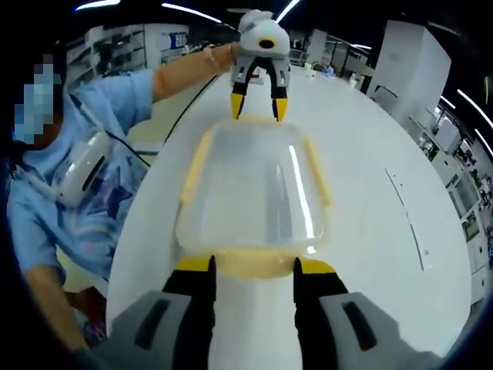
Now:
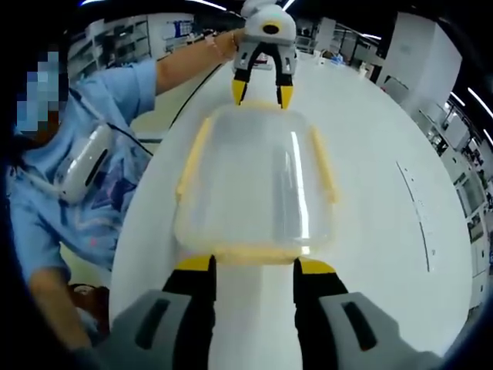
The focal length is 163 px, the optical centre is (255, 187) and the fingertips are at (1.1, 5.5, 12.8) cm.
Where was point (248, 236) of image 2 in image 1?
[245, 240]
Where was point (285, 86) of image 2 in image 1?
[280, 99]
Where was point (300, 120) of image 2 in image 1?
[294, 132]
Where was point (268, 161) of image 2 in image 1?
[263, 171]
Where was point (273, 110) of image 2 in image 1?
[269, 123]
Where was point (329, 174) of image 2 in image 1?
[322, 180]
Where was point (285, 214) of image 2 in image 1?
[280, 219]
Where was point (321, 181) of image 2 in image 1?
[315, 187]
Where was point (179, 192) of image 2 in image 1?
[182, 198]
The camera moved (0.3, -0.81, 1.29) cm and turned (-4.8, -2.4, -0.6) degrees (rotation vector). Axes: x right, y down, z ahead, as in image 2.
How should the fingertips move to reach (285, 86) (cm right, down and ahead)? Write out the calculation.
Same point in image 1: (280, 99)
Lens distortion: too large to triangulate
Depth by eye ≈ 21.0 cm
Right of the camera ≈ 4.5 cm
Down from the camera ≈ -15.3 cm
From the fingertips = (right, down, depth) - fingertips = (4.5, -15.3, 21.0) - (1.1, 5.5, 12.8) = (3.4, -20.8, 8.2) cm
Between the fingers? no
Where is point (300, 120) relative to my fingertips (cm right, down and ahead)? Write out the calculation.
Same point in image 1: (294, 132)
Lens distortion: small
With the camera's turn undone = (294, 132) rotated by (4.8, 2.4, 0.6) degrees = (303, 116)
Parallax in y = 116 - 120 = -4 px, too small to triangulate
Depth by eye ≈ 22.9 cm
Right of the camera ≈ 6.8 cm
Down from the camera ≈ -10.2 cm
From the fingertips = (right, down, depth) - fingertips = (6.8, -10.2, 22.9) - (1.1, 5.5, 12.8) = (5.7, -15.7, 10.1) cm
Between the fingers? no
